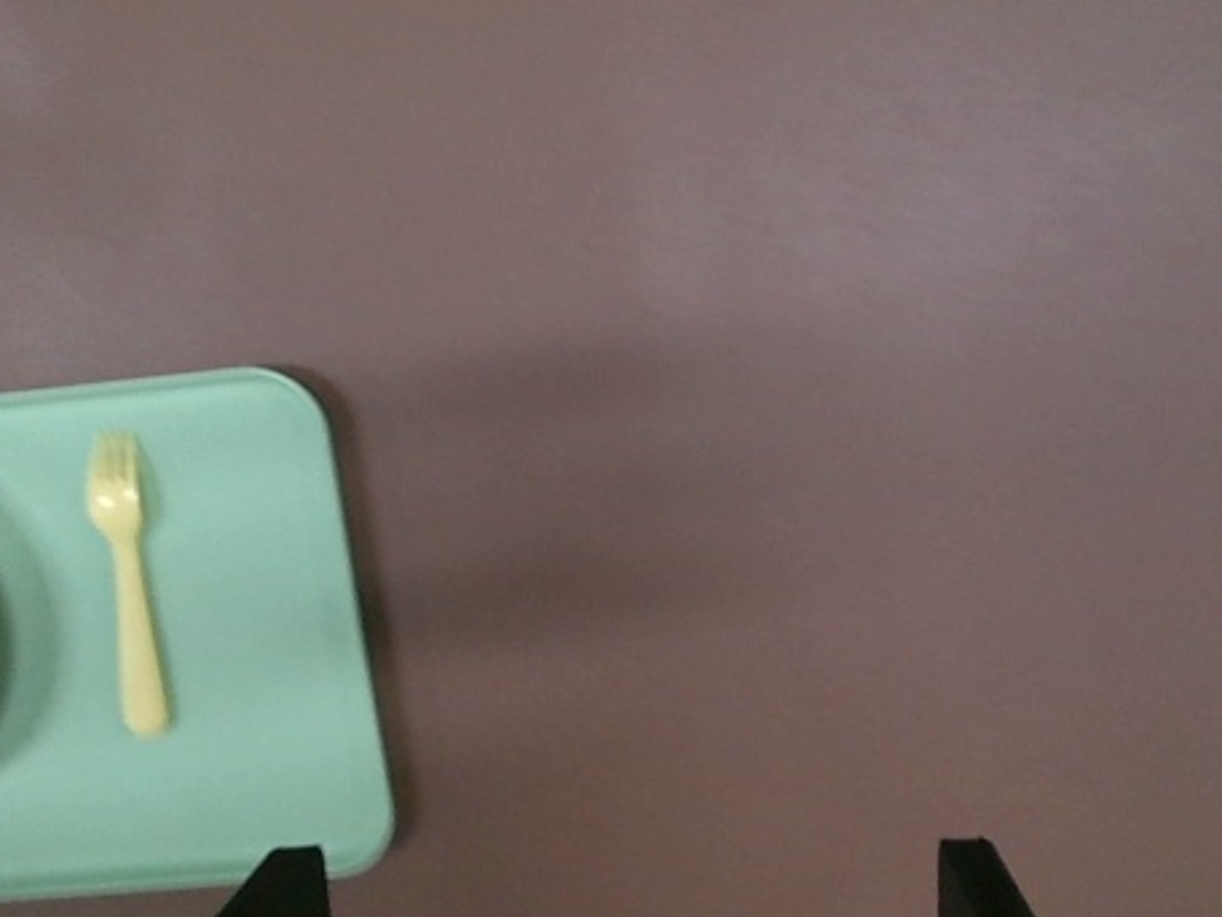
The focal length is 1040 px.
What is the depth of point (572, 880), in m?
0.545
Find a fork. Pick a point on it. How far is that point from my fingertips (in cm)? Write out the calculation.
Where the fingertips would meet: pixel (635, 856), depth ≈ 16.4 cm
Fork: pixel (116, 486), depth ≈ 51.1 cm
Ahead = object depth - fingertip depth = 51.1 - 16.4 = 34.7 cm
Right of the fingertips ≈ -28.0 cm
Down from the fingertips ≈ -5.6 cm
Total distance = sqrt(ahead^2 + right^2 + down^2) = sqrt(34.7^2 + (-28.0)^2 + (-5.6)^2) = 44.9 cm
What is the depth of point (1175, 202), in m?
0.470
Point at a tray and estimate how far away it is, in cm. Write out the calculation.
Location: (62, 803)
Edges: (77, 387), (119, 892)
Size in pixels = sqrt((119 - 77)^2 + (892 - 387)^2) = 507 px
Real size ≈ 27.2 cm
Distance = focal length * real size / size in pixels = 1040 * 27.2 / 507 = 55.8 cm
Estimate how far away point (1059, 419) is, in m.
0.490
